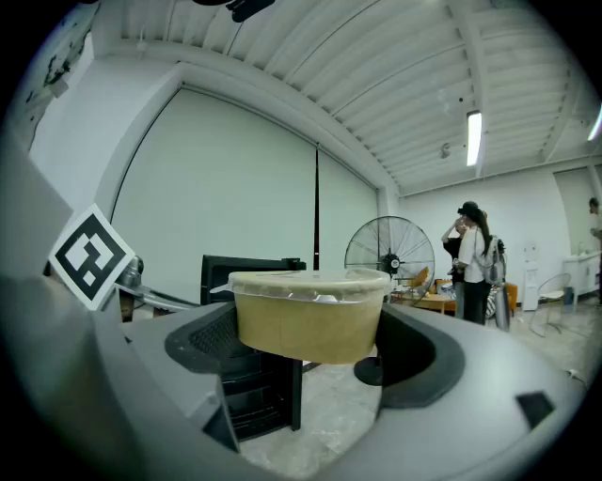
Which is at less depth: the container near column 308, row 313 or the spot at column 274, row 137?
Comparing the container near column 308, row 313 and the spot at column 274, row 137, the smaller distance from the camera belongs to the container near column 308, row 313.
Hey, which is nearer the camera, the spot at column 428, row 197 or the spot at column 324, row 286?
Of the spot at column 428, row 197 and the spot at column 324, row 286, the shallower in depth is the spot at column 324, row 286.
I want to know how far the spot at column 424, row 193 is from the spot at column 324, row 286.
A string stretched from the spot at column 424, row 193 to the spot at column 324, row 286 would measure 4.15 m.
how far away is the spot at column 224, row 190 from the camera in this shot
Relative to the camera, the spot at column 224, row 190 sits at a depth of 1.01 m.
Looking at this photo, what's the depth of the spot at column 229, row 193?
The camera's distance to the spot at column 229, row 193 comes out to 1.03 m.
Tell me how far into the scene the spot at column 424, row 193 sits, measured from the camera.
The distance between the lens and the spot at column 424, row 193 is 2.79 m.
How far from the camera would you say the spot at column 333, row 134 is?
Measured from the camera, the spot at column 333, row 134 is 1.71 m away.
